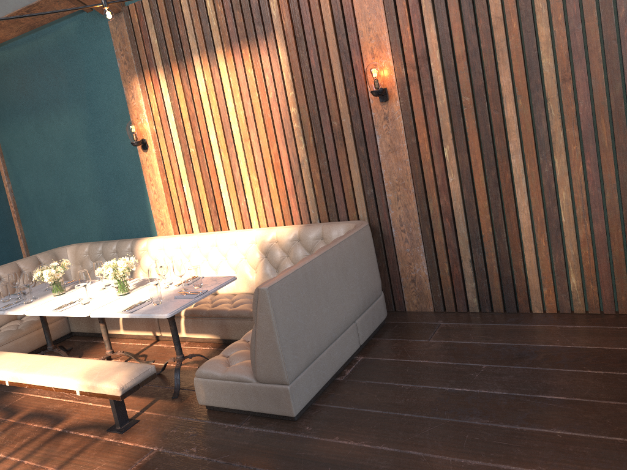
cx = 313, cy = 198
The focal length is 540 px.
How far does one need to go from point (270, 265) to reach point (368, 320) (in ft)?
3.81

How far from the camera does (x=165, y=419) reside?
3.58m

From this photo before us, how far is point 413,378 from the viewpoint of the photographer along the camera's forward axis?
11.5ft

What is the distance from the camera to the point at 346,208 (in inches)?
187

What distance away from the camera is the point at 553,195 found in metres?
3.89

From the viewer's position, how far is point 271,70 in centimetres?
481

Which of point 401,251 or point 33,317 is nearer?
point 401,251

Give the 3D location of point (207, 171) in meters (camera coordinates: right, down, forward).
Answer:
(-1.05, -0.27, 5.40)

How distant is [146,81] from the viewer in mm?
5545

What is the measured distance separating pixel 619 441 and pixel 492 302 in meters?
1.76

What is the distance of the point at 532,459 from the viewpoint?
2535 mm

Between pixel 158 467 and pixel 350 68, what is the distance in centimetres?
316

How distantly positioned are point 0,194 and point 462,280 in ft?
19.7

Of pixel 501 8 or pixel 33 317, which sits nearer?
pixel 501 8

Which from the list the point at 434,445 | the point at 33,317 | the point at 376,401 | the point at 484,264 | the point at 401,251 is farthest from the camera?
the point at 33,317

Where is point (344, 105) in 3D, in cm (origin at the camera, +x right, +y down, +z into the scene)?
(26, -78, 453)

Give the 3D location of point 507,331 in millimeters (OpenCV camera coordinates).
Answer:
(1398, 964, 3909)

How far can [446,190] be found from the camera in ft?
14.0

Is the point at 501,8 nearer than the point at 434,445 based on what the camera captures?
No

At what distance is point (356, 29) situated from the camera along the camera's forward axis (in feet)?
14.3

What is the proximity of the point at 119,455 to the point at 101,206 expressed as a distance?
3683mm

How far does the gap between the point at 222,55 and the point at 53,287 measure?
8.38 ft

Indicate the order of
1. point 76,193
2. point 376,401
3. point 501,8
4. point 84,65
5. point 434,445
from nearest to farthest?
point 434,445
point 376,401
point 501,8
point 84,65
point 76,193
